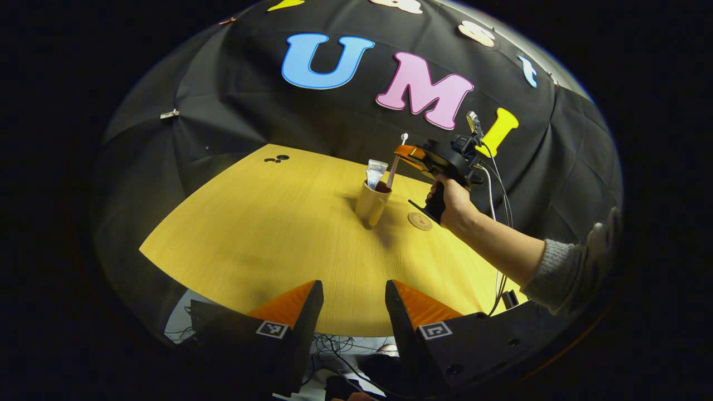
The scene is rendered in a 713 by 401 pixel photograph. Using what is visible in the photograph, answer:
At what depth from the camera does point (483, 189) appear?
81.6 cm

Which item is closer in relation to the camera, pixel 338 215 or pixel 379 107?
pixel 338 215

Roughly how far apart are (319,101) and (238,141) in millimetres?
435

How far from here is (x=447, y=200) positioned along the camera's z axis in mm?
268

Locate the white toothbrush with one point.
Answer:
[391, 177]

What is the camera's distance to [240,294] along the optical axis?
21.4 centimetres

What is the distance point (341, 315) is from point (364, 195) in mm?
322

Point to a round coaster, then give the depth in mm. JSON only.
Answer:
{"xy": [419, 220], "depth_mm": 552}

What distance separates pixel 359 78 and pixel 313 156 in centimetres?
42.1

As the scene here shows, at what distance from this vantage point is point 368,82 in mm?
508

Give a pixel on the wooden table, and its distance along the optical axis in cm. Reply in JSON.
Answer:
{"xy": [267, 223], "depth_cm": 36.8}

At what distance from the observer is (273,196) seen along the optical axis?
453mm

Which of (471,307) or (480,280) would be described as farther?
(480,280)

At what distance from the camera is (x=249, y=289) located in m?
0.228

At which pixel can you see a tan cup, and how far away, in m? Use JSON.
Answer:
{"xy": [372, 203], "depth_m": 0.451}

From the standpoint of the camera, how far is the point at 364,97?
1.816 ft

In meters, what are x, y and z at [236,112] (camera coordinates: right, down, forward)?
(-0.521, -0.460, 0.555)

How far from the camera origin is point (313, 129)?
2.240ft

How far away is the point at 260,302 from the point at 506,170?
1.168m

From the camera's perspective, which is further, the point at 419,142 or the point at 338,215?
the point at 419,142

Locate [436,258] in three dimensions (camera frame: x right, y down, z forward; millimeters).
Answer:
(217, 164, 420)
